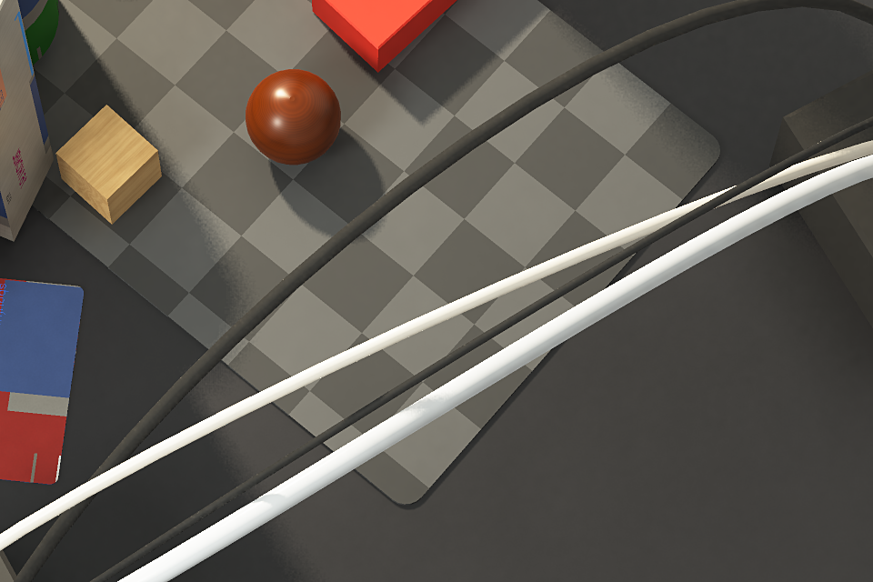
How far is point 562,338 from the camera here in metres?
1.318

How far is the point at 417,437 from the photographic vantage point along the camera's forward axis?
4.911ft

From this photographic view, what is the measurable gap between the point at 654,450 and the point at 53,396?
0.812 ft

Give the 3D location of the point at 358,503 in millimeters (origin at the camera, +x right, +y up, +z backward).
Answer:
(-32, -86, -1489)

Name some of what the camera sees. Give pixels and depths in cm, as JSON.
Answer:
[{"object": "block", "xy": [109, 164], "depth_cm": 150.2}]

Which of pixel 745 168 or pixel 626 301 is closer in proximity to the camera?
pixel 626 301

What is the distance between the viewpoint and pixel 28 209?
1.524m

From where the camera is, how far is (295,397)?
150.2 cm

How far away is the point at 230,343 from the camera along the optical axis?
1.288 m

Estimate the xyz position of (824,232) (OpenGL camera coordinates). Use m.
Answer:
(0.160, 0.024, -1.512)

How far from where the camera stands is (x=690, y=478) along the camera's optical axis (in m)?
1.495

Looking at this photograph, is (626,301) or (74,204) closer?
(626,301)

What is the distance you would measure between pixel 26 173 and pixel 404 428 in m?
0.277

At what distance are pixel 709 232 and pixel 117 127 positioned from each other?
0.917ft

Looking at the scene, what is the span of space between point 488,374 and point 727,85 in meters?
0.295

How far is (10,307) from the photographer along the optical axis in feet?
4.965

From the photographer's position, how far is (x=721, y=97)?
155.0 cm
